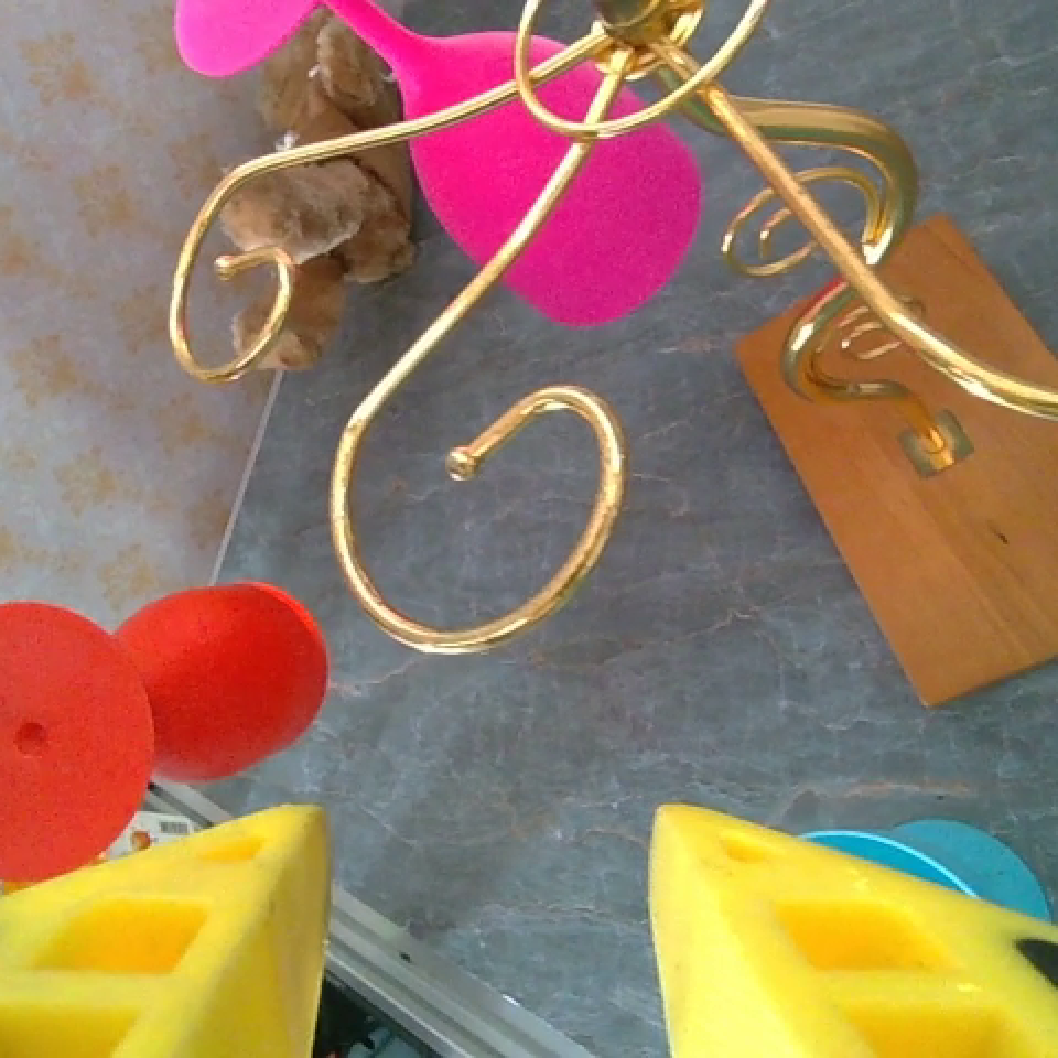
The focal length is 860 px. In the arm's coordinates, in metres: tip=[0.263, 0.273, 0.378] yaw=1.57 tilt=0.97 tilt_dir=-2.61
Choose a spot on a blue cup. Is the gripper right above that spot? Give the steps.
Blue cup: at (948, 854)
Spot straight below the gripper: (995, 826)
Offset right in the picture ~ -0.019 m
Offset up in the picture ~ -0.012 m
Picture right, in the arm's axes = (cos(yaw), sin(yaw)) = (cos(1.57), sin(1.57)) = (0.001, 1.000)
Picture up, in the arm's axes = (-sin(yaw), cos(yaw)) = (-1.000, 0.001)
Move = offset right * picture right + offset up * picture up = -0.019 * (0.001, 1.000) + (-0.012) * (-1.000, 0.001) = (0.012, -0.019) m
Target = tip + move = (0.263, 0.273) + (0.012, -0.019) = (0.275, 0.254) m
Length of the move = sqrt(0.012**2 + (-0.019)**2) = 0.022 m
Lined up (within 0.02 m)? 0.022 >= 0.02, so no
